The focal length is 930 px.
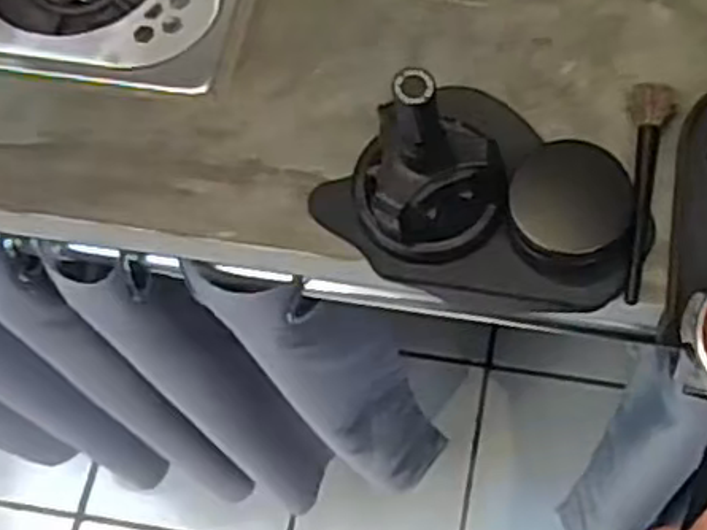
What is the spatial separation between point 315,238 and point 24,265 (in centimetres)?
22.9

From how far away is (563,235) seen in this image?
44.6 cm

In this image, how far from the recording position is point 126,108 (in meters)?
0.545

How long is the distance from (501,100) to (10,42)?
331mm

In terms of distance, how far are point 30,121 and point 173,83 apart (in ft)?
0.266

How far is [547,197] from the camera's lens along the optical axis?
1.482 ft

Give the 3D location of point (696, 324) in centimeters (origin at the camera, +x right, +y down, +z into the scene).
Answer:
(16.2, 2.9, 42.6)

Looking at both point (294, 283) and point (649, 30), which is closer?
point (649, 30)

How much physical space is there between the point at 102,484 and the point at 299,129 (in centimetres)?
107.2

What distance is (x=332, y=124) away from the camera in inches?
20.46

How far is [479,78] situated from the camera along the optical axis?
1.686ft

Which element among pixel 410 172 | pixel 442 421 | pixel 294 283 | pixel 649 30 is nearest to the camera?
pixel 410 172

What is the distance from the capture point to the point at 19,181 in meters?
0.536

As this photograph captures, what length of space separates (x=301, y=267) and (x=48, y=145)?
15.7 centimetres

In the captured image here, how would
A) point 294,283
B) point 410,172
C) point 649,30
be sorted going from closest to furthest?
point 410,172
point 649,30
point 294,283

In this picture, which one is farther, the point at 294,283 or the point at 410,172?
the point at 294,283

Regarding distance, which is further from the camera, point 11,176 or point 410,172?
point 11,176

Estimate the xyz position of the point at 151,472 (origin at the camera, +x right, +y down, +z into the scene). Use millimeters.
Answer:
(-250, 260, 1248)

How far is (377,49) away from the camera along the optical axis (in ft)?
1.743

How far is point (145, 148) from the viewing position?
1.747 feet

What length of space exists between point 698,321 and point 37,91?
1.271 ft

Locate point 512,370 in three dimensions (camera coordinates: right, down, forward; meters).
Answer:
(0.235, 0.156, 1.368)

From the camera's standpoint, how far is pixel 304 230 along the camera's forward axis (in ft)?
1.672
